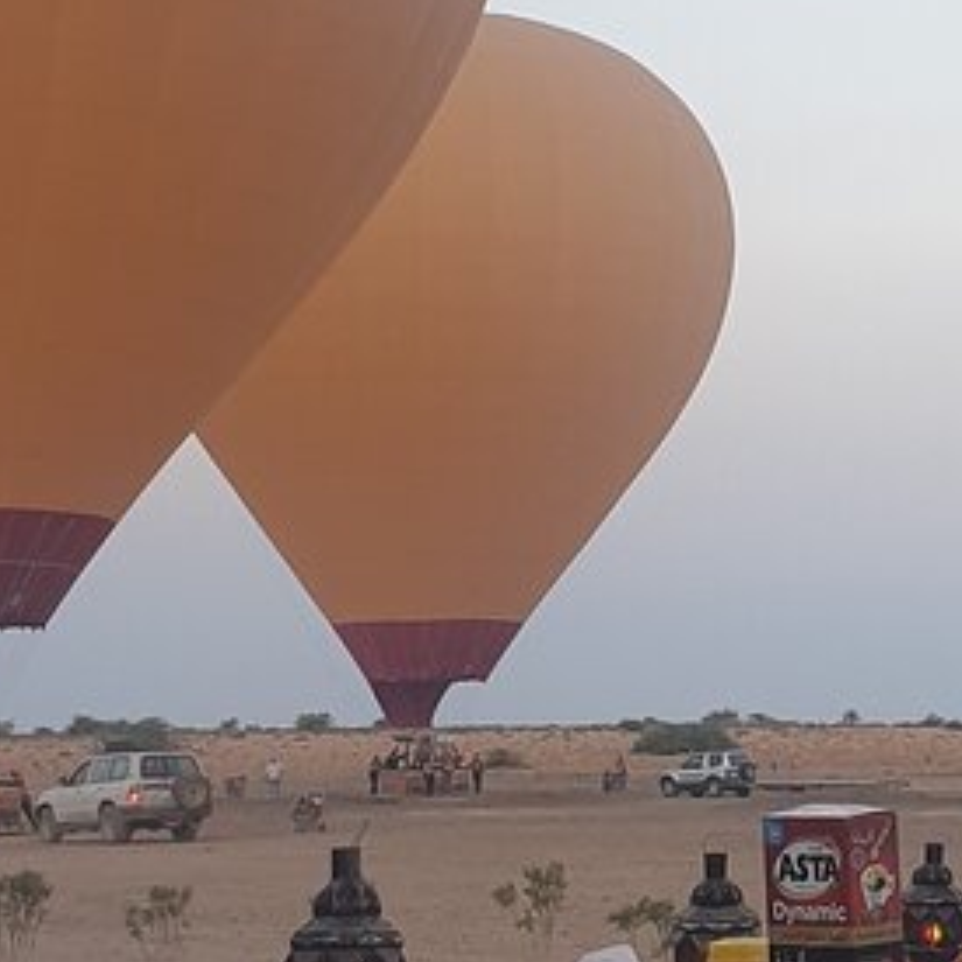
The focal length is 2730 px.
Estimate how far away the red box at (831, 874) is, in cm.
414.8
